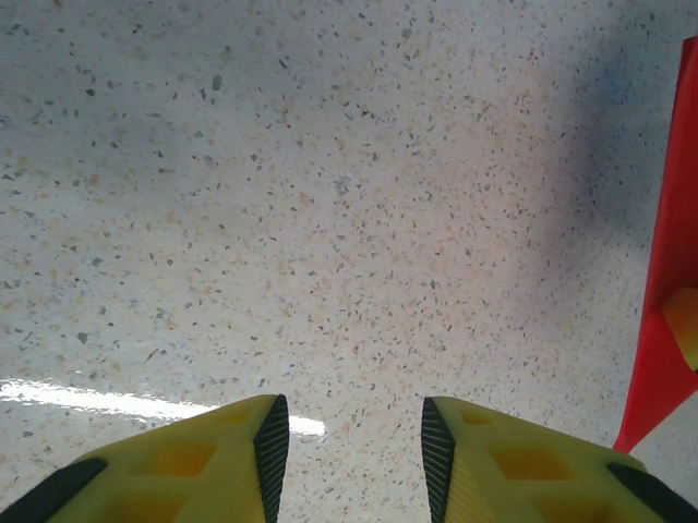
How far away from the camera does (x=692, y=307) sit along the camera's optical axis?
18.2cm

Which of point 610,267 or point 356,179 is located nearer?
point 356,179

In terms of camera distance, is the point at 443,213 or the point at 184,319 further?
the point at 443,213

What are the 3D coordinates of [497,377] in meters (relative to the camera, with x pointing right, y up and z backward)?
(0.091, -0.071, -0.258)

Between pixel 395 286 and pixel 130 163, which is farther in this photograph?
pixel 395 286

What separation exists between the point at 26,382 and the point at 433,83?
0.203 meters

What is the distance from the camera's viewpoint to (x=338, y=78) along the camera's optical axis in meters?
0.175

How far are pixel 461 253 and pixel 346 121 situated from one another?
93 mm

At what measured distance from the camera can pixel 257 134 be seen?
6.52 inches

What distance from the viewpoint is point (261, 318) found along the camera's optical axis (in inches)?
7.20

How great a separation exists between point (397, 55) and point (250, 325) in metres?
0.133

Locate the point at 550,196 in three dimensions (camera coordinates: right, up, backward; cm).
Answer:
(11.6, 3.7, -24.3)

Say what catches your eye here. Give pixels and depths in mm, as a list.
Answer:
- paper (664, 283): 192 mm

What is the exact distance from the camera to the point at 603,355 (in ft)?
0.993

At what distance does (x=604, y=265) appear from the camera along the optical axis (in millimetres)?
280

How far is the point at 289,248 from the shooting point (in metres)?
0.181

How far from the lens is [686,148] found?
7.17 inches

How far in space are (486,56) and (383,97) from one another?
0.202ft
